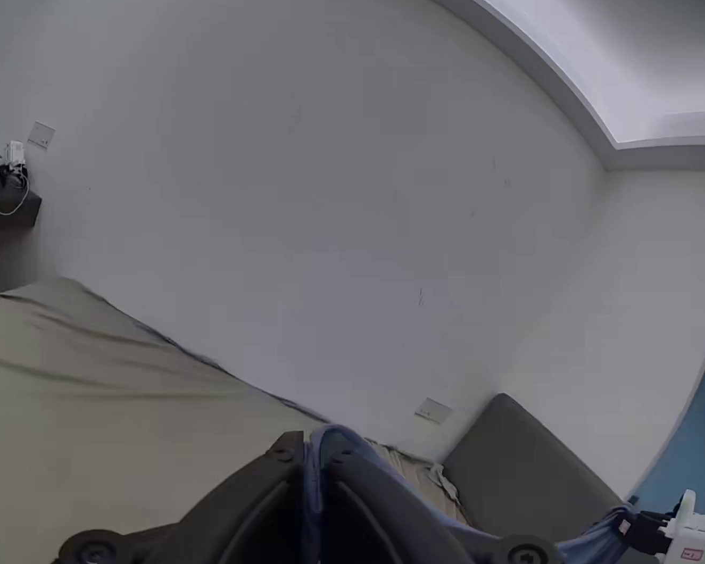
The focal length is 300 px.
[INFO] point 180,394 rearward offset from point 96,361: 144 mm
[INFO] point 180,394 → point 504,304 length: 1327 mm
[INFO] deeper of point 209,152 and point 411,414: point 411,414
